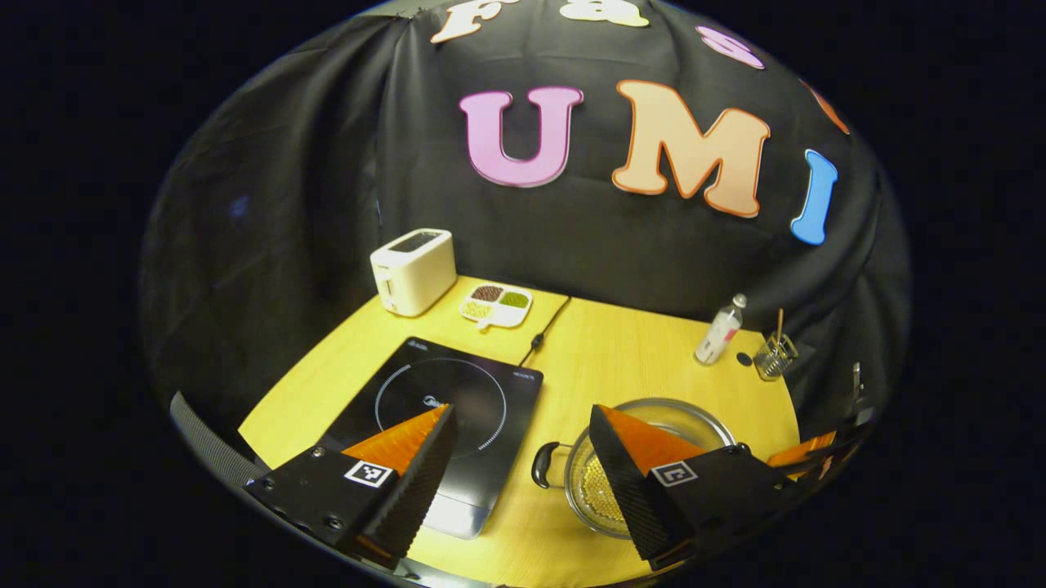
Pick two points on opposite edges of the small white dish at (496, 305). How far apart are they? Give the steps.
Actual span ≈ 16.9 cm
Edges: (461, 306), (530, 306)
Span in pixels = 530 − 461 = 69 px
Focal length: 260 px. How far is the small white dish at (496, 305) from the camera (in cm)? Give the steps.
Distance = focal length × actual span / span in pixels = 260 × 16.9 / 69 = 63.7 cm
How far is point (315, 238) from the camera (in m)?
0.547
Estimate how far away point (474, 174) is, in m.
0.547
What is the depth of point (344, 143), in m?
0.478
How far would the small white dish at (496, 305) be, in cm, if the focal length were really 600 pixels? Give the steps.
Distance = focal length × actual span / span in pixels = 600 × 16.9 / 69 = 147.0 cm
